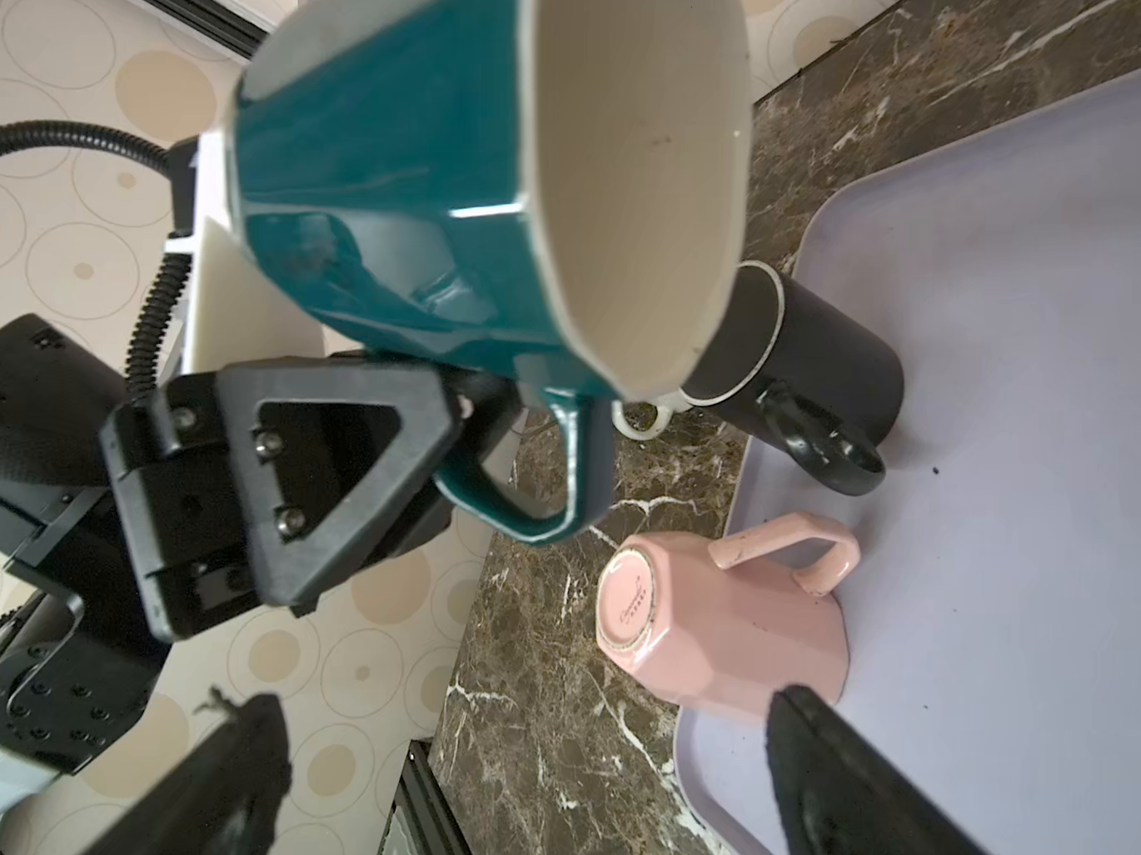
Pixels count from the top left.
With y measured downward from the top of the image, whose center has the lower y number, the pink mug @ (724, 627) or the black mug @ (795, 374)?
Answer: the black mug
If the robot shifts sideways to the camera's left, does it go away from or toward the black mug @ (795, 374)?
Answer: away from
